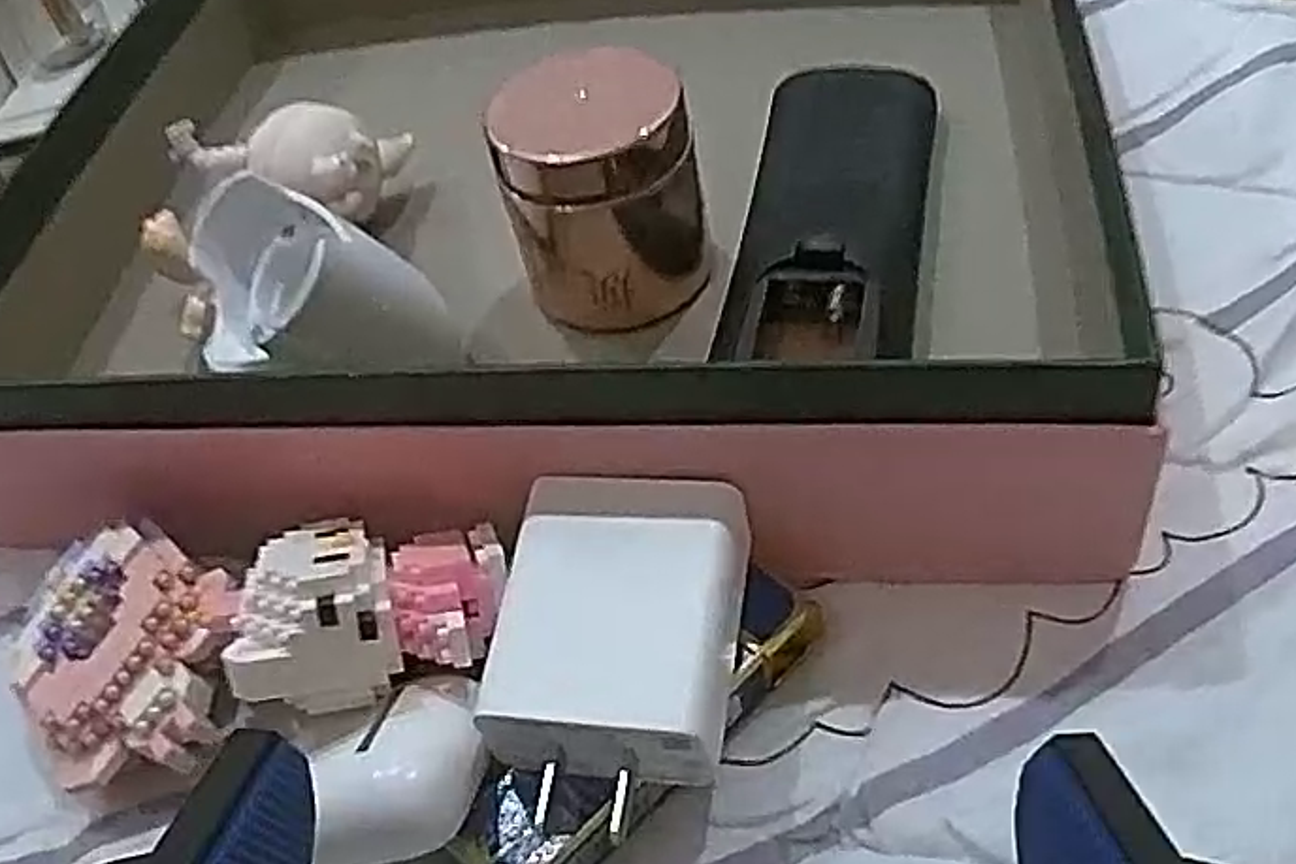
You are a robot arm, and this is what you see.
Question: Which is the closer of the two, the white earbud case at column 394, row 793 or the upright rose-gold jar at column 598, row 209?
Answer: It's the white earbud case.

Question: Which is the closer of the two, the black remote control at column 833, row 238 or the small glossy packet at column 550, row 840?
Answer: It's the small glossy packet.

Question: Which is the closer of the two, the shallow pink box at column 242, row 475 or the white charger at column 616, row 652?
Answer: It's the white charger.

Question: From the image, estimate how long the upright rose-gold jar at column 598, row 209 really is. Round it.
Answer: I'd guess 6 centimetres.

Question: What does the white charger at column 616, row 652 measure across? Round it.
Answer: About 4 centimetres.

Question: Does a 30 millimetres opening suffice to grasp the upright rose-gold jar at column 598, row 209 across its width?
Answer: No.

